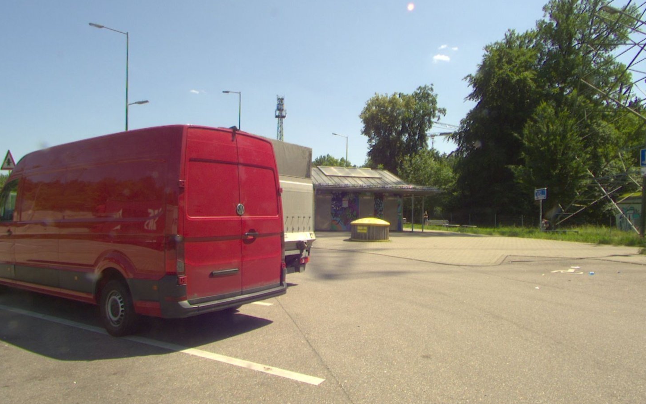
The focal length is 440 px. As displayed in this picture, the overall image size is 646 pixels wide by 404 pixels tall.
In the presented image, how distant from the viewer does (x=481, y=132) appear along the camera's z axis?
163 feet

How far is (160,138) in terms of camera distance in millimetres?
5152

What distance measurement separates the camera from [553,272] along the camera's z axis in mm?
11350

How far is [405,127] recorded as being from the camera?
63.7 meters

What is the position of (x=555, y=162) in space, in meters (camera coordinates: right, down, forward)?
(16.50, -2.69, 31.61)

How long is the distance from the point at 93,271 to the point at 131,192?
1.25 m

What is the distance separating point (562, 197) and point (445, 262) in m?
24.8

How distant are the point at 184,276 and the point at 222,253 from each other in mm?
555

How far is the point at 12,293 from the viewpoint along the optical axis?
8.28 m

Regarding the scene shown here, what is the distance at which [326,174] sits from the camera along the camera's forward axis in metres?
30.3

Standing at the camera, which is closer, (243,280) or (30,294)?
(243,280)

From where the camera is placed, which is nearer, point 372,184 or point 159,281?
point 159,281

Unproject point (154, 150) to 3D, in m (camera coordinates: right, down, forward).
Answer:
(-1.99, -0.59, 5.15)

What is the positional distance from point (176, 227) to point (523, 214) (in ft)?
169

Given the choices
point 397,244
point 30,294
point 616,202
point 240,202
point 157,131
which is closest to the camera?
point 157,131

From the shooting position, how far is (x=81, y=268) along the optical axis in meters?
5.88

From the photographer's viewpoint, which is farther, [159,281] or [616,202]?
[616,202]

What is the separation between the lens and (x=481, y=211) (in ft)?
179

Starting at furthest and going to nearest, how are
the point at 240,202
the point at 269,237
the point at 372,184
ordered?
the point at 372,184
the point at 269,237
the point at 240,202

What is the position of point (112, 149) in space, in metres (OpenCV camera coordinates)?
(-2.76, -0.66, 5.69)

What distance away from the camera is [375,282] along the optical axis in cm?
979

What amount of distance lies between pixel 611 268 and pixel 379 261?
6482 mm

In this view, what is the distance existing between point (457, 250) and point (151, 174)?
1479 centimetres
